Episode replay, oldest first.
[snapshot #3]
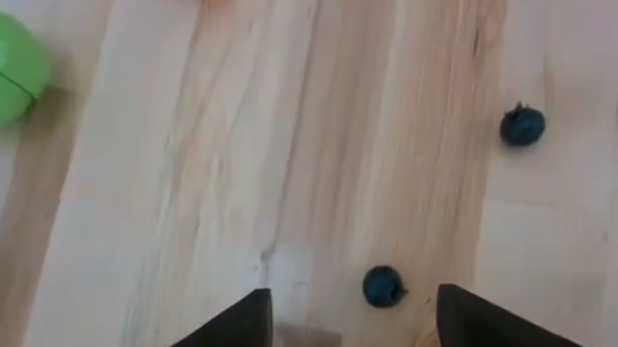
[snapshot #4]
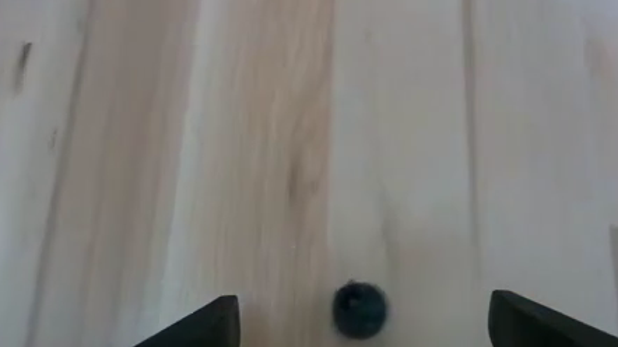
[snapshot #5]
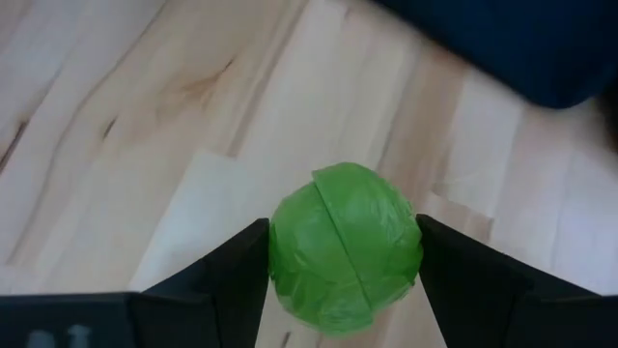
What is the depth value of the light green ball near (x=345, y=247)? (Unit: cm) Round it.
9 centimetres

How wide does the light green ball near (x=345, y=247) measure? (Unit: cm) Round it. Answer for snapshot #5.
5 centimetres

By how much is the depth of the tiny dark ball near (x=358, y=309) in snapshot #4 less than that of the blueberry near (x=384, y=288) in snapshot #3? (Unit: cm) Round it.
3 centimetres

